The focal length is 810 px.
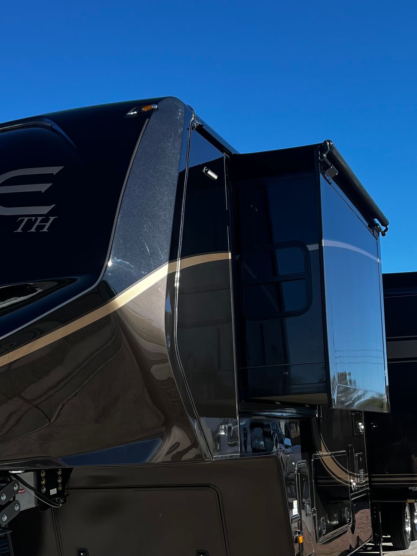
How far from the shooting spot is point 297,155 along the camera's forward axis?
5.04 metres

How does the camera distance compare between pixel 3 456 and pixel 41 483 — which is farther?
pixel 41 483

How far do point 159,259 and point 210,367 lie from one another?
25.4 inches

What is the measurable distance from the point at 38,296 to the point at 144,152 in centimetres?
92

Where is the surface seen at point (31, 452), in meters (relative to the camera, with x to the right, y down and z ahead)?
(-0.87, 0.85, 3.85)

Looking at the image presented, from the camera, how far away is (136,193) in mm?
3899

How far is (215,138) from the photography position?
4.74m

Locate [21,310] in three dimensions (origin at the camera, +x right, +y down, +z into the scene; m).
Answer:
(-0.85, 0.14, 3.62)

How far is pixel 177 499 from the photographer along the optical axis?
15.5 feet

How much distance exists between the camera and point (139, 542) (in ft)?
16.1

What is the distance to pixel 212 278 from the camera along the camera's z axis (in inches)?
170

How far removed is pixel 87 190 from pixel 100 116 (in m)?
0.54

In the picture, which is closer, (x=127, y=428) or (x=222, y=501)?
(x=127, y=428)

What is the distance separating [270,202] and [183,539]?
2083mm

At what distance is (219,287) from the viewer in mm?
4354

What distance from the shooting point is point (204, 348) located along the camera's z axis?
411 centimetres

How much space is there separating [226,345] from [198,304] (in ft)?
1.02

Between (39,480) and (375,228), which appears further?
(375,228)

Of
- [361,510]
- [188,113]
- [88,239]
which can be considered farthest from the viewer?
[361,510]

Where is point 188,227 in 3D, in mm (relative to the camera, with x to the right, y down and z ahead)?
(-103, -253, 4183)

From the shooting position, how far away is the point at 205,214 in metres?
4.40

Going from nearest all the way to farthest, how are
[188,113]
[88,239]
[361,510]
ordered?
1. [88,239]
2. [188,113]
3. [361,510]

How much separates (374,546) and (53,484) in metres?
4.42
